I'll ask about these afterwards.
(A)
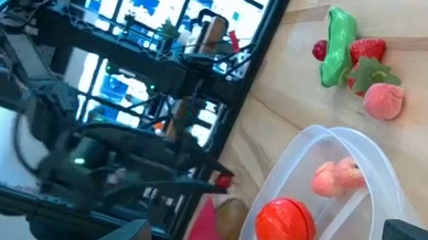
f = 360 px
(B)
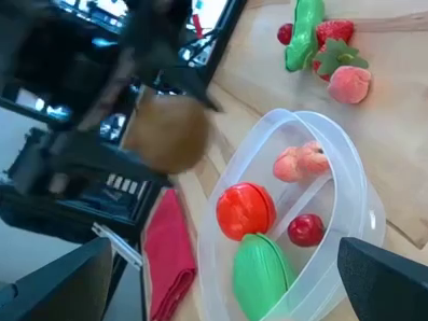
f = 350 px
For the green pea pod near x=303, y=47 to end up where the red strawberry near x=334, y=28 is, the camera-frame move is 1.8 cm right, 0.3 cm up and 3.5 cm back.
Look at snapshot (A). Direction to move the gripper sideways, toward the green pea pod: right.
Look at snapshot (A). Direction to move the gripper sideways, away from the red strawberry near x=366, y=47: left.
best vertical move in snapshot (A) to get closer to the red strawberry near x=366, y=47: up
